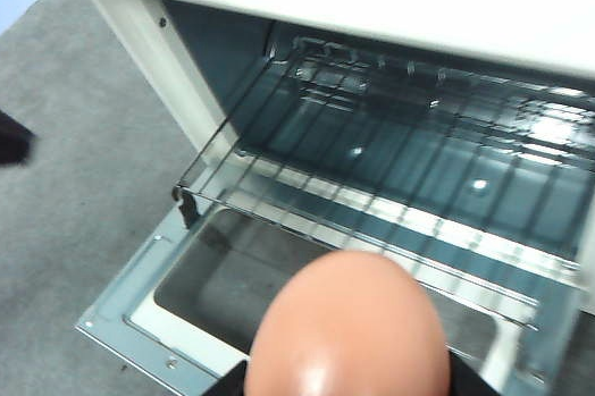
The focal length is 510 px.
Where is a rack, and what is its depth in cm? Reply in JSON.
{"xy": [457, 171], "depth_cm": 39.0}
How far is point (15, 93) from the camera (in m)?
0.60
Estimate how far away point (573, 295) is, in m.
0.30
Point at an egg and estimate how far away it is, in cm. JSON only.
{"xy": [346, 384], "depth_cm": 9.0}
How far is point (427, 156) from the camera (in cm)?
40.3
